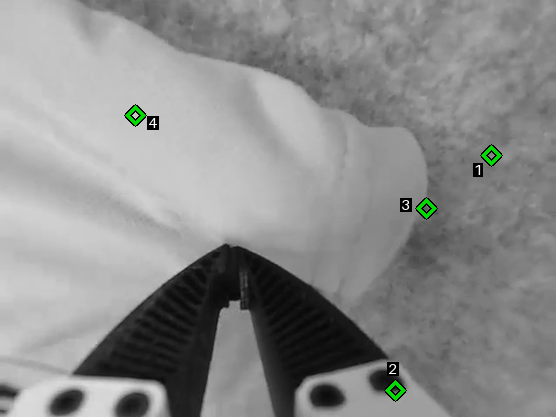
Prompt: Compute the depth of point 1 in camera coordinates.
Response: ~11.0 centimeters.

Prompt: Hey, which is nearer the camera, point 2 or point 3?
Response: Point 2.

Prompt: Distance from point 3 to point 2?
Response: ~5.8 centimeters.

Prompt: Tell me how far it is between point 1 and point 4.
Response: ~9.7 centimeters.

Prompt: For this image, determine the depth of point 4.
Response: ~10.4 centimeters.

